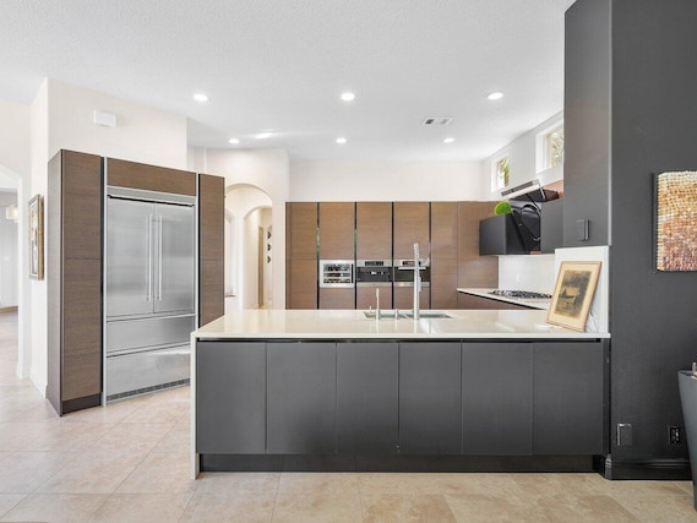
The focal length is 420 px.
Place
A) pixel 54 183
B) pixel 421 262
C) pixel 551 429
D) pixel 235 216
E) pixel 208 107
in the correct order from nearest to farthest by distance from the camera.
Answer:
1. pixel 551 429
2. pixel 54 183
3. pixel 208 107
4. pixel 421 262
5. pixel 235 216

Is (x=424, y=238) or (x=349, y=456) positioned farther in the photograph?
(x=424, y=238)

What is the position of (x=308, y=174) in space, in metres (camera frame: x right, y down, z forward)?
(-0.66, -1.43, 6.95)

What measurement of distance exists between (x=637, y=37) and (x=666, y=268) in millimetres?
1333

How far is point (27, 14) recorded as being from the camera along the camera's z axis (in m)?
2.86

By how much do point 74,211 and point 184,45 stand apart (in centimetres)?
164

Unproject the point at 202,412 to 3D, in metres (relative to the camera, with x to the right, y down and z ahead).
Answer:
(-0.84, 0.87, 2.45)

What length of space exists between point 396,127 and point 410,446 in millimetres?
3860

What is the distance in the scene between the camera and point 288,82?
3.90m

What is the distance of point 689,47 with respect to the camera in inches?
95.4

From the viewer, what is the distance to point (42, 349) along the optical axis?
4087 mm

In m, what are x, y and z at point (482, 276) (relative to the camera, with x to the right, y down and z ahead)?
(1.98, 0.22, 6.27)

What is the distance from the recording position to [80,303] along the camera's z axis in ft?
11.8

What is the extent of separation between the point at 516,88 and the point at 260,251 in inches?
317

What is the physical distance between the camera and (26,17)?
2.90 m

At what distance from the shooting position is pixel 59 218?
353 centimetres

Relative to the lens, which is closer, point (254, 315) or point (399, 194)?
point (254, 315)

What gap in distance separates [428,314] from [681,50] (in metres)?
2.30

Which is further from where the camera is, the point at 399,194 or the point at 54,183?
the point at 399,194

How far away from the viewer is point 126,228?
152 inches

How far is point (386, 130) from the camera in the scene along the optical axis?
5.29 m

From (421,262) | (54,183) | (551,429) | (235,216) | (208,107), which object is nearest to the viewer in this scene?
(551,429)

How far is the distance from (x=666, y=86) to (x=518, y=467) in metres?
2.38
